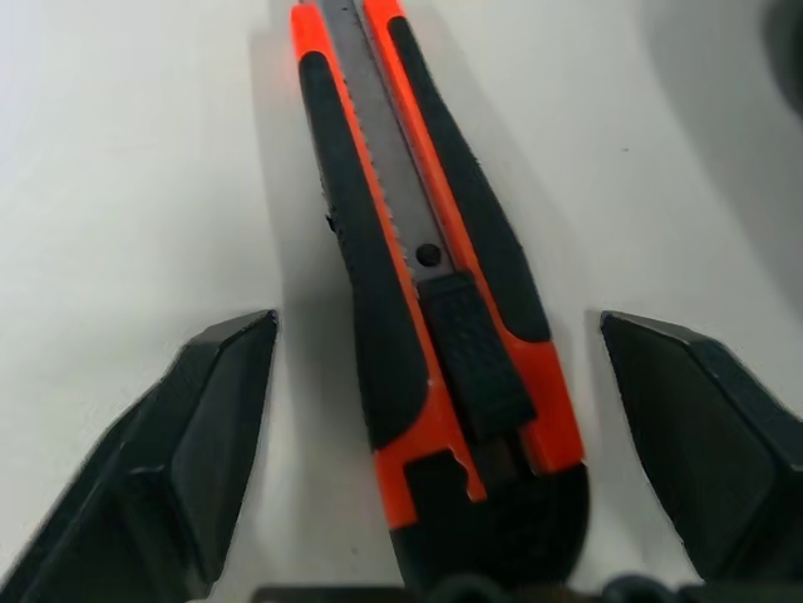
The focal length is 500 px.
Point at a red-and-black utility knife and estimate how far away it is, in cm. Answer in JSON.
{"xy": [469, 417], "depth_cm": 8.2}
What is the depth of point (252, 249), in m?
0.105
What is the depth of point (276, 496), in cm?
8.9
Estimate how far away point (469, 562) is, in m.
0.075
